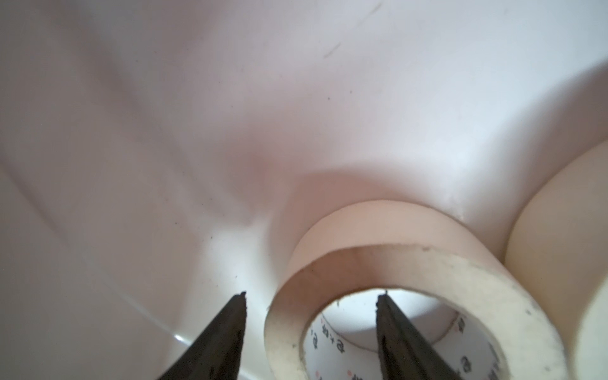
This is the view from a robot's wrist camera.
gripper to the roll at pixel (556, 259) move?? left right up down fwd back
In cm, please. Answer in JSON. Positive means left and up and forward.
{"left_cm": -9.2, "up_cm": 2.9, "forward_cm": -0.4}

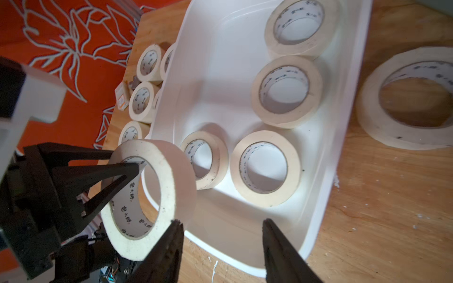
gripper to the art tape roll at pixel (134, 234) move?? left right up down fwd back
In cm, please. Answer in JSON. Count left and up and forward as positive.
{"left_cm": 9.6, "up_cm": -7.8, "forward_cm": 4.8}

